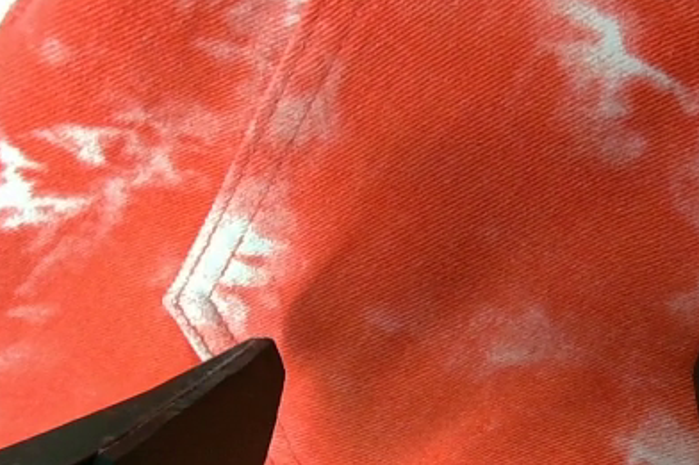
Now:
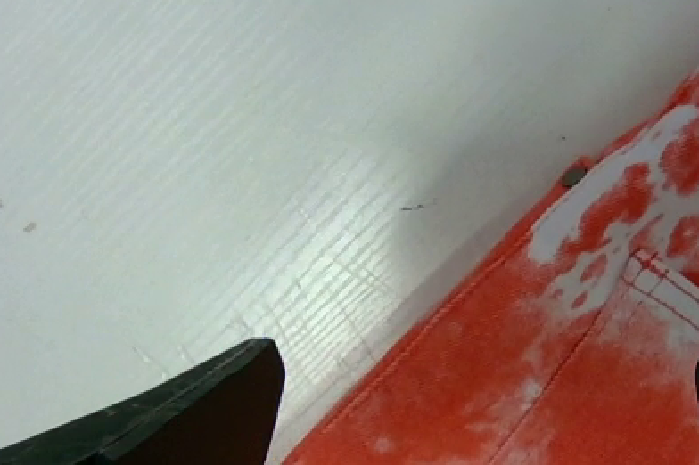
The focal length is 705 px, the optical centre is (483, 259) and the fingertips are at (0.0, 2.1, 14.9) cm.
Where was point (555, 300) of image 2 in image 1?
out of view
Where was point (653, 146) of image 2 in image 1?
out of view
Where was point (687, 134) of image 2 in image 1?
out of view
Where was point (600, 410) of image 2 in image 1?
[407, 29]
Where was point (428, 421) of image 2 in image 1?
[117, 12]
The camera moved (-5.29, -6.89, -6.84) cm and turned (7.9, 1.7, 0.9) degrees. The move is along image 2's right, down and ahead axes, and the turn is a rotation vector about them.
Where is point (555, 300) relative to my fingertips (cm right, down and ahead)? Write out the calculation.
In image 1: out of view, so can't triangulate
Depth ≈ 19.1 cm
Right of the camera = (x - centre x) * depth / focal length = (555 - 483) * 19.1 / 705 = 2.0 cm
Down from the camera = (y - centre y) * depth / focal length = (300 - 259) * 19.1 / 705 = 1.1 cm
From the fingertips = (right, down, depth) - fingertips = (2.0, 1.1, 19.1) - (0.0, 2.1, 14.9) = (2.0, -1.0, 4.2) cm
Would the fingertips close on that exact spot? no
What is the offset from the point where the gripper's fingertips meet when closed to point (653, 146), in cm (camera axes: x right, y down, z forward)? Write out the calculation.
In image 1: out of view, so can't triangulate
Depth ≈ 17.6 cm
Right of the camera = (x - centre x) * depth / focal length = (653 - 483) * 17.6 / 705 = 4.2 cm
Down from the camera = (y - centre y) * depth / focal length = (146 - 259) * 17.6 / 705 = -2.8 cm
From the fingertips = (right, down, depth) - fingertips = (4.2, -2.8, 17.6) - (0.0, 2.1, 14.9) = (4.2, -4.9, 2.7) cm
Would the fingertips close on that exact spot? no
